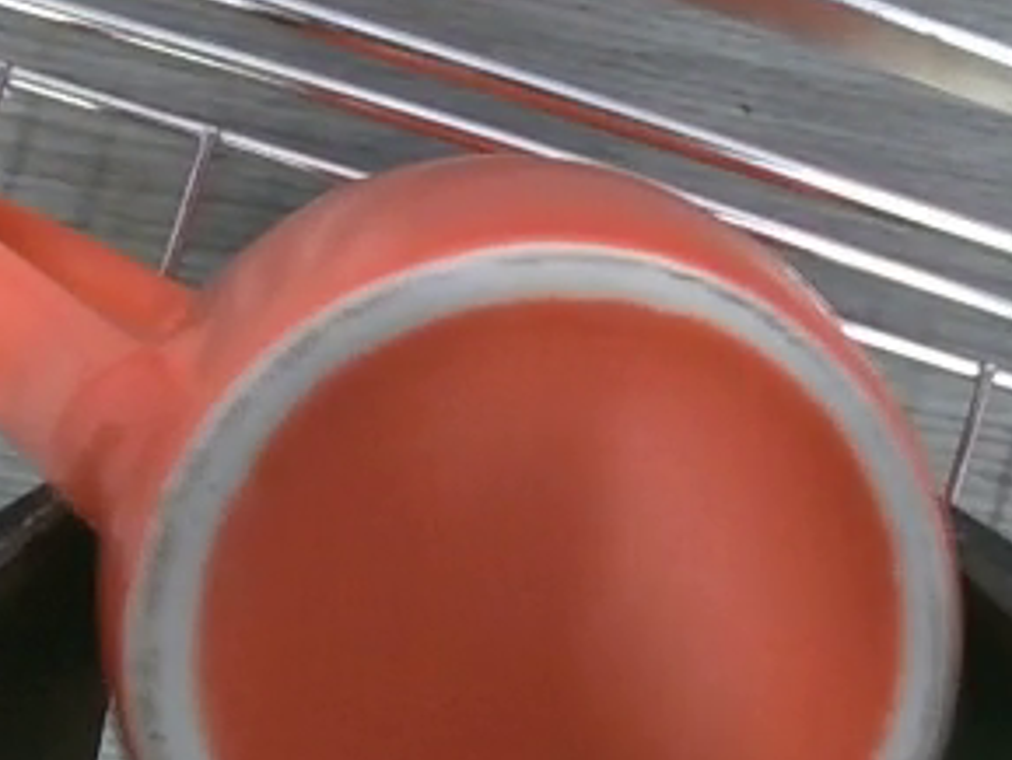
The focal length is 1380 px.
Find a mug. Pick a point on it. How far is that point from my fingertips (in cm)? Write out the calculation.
Where the fingertips would meet: pixel (501, 511), depth ~ 14.9 cm
Mug: pixel (541, 593), depth ~ 9.7 cm
Forward = object depth - fingertip depth = 9.7 - 14.9 = -5.2 cm
Right of the fingertips ~ 0.4 cm
Down from the fingertips ~ 0.0 cm
Straight-line distance = sqrt(forward**2 + right**2 + down**2) = sqrt((-5.2)**2 + 0.4**2 + 0.0**2) = 5.2 cm
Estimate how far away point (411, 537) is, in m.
0.10
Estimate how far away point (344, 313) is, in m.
0.09
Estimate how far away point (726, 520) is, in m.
0.10
